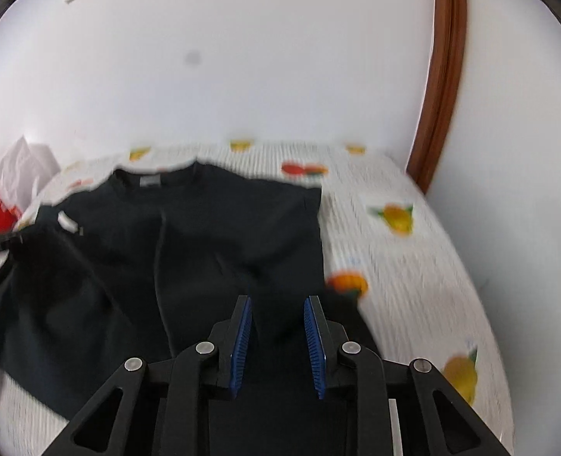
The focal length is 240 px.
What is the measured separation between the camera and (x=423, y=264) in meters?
0.258

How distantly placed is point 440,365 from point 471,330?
0.067 meters

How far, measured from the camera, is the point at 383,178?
39.5 centimetres

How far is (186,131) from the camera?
452mm

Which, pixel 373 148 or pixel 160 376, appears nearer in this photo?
pixel 160 376

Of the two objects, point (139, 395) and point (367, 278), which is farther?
point (367, 278)

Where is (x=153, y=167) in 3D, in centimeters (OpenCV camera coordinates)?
(-24.5, -12.0, 40.7)

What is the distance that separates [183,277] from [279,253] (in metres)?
0.098

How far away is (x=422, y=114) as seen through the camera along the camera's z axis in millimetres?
429

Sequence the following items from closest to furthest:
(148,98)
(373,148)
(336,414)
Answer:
1. (336,414)
2. (148,98)
3. (373,148)

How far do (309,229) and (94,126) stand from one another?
542 mm

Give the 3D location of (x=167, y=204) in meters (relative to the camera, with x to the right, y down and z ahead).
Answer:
(-0.156, -0.035, 0.305)

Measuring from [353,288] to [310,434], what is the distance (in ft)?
0.495

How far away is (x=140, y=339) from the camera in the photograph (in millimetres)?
162

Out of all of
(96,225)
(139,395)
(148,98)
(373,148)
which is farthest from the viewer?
(373,148)

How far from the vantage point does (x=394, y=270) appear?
0.824 ft

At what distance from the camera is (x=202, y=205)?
30.4cm

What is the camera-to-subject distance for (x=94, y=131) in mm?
404

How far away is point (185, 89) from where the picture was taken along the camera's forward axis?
0.389 m

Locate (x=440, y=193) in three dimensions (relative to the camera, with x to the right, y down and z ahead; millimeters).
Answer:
(367, -85, 458)

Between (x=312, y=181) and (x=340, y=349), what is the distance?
327mm

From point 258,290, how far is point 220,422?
11.6cm

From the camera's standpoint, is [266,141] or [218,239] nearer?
[218,239]
